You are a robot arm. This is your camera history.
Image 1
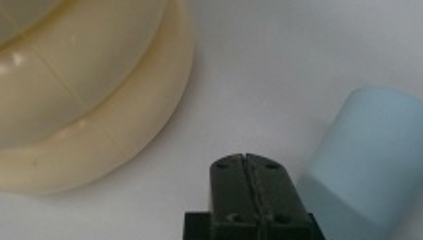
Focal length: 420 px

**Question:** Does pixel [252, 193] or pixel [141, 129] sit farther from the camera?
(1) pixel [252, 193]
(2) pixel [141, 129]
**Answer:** (2)

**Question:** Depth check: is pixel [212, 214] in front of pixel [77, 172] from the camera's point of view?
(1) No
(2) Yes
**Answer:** (2)

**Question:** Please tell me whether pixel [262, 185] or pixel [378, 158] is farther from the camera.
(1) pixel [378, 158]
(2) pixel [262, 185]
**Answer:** (1)

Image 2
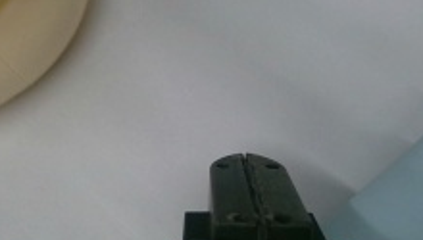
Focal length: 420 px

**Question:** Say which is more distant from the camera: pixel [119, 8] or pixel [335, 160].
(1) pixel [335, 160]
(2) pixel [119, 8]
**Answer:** (2)

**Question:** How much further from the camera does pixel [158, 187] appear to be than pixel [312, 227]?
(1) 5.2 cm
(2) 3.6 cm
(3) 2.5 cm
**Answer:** (1)

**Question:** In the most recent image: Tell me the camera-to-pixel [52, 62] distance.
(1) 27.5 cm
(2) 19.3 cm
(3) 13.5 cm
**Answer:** (3)

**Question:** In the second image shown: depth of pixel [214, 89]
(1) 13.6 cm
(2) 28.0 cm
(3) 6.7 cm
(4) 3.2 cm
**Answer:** (1)

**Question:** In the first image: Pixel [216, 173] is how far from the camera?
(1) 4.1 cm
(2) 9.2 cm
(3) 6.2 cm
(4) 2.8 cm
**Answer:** (2)

